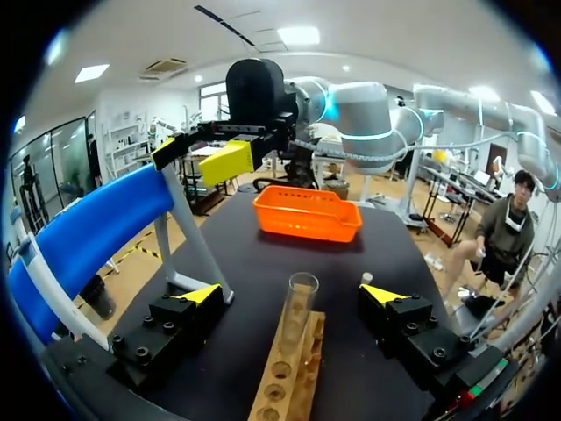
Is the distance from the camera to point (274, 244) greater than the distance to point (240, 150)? Yes
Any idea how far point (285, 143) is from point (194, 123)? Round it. 352 centimeters
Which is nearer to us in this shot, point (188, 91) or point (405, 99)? Point (405, 99)
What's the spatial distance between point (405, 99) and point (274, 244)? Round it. 583 centimeters
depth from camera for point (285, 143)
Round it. 17 centimeters
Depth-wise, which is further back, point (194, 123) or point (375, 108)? Point (194, 123)
